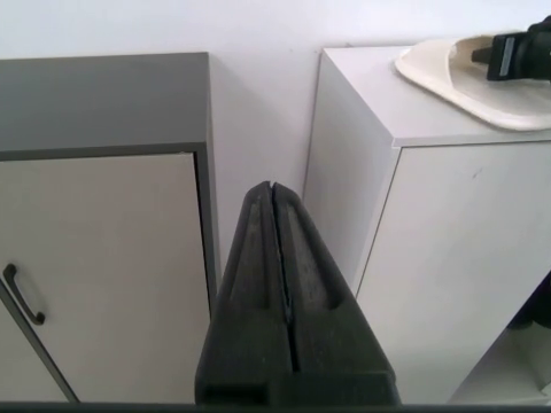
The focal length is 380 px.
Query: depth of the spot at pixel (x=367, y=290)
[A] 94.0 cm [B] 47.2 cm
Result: [B]
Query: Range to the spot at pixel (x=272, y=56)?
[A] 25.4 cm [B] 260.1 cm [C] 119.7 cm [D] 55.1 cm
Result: [D]
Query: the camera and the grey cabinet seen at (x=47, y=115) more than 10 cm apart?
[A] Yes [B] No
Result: [A]
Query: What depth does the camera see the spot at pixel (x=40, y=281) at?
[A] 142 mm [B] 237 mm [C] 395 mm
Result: [C]
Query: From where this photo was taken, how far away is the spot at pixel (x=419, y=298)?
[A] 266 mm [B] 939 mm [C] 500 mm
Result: [C]
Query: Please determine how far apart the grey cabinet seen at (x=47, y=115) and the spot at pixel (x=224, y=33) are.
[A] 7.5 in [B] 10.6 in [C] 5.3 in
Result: [B]
